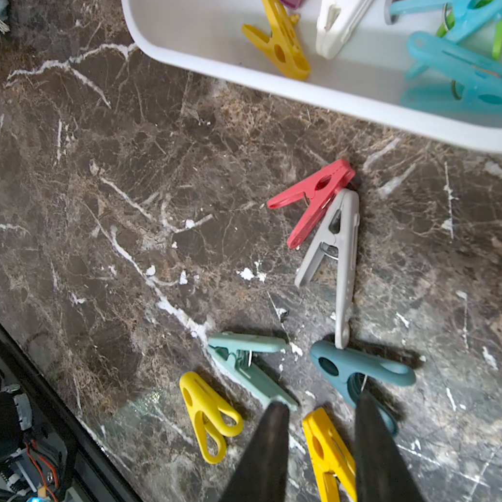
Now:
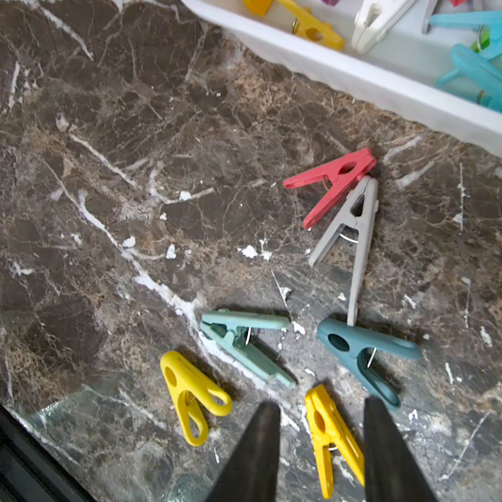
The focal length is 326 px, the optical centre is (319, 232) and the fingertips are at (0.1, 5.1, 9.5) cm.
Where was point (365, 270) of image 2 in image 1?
[352, 288]
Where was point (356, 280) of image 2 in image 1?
[339, 300]
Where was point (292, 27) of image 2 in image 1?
[262, 45]
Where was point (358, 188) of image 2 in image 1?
[334, 203]
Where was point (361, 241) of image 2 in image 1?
[341, 258]
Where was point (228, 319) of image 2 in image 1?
[228, 342]
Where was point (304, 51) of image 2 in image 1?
[258, 84]
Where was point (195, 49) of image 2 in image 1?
[186, 83]
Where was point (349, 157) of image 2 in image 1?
[324, 171]
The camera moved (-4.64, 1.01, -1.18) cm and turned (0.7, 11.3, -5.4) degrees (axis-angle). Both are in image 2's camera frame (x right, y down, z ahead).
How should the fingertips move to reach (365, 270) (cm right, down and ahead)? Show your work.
Same point in image 1: (352, 288)
Lens distortion: small
With the camera's turn undone = (352, 288) rotated by (-0.7, -11.3, 5.4) degrees = (282, 292)
Shift in x = 282 - 365 = -83 px
Pixels from centre = 282 - 319 = -37 px
Depth = (focal length * move right - pixels from centre * move ahead) / shift = (326 * (-4.64) - (-37) * (-1.18)) / (-83) = (-1512.64 - 43.66) / (-83) = -1556.3 / (-83) = 18.8 cm
Right of the camera ~ 2.6 cm
Down from the camera ~ 2.0 cm
Offset = (right, down, depth) - fingertips = (2.6, 2.0, 18.8) - (0.1, 5.1, 9.5) = (2.5, -3.1, 9.3) cm
Between the fingers? no
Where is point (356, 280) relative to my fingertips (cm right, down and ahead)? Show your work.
Same point in image 1: (339, 300)
Lens distortion: small
With the camera's turn undone = (339, 300) rotated by (-0.7, -11.3, 5.4) degrees = (268, 303)
Shift in x = 268 - 356 = -88 px
Pixels from centre = 268 - 319 = -51 px
Depth = (focal length * move right - pixels from centre * move ahead) / shift = (326 * (-4.64) - (-51) * (-1.18)) / (-88) = (-1512.64 - 60.18) / (-88) = -1572.82 / (-88) = 17.9 cm
Right of the camera ~ 2.0 cm
Down from the camera ~ 2.4 cm
Offset = (right, down, depth) - fingertips = (2.0, 2.4, 17.9) - (0.1, 5.1, 9.5) = (1.9, -2.7, 8.4) cm
Between the fingers? no
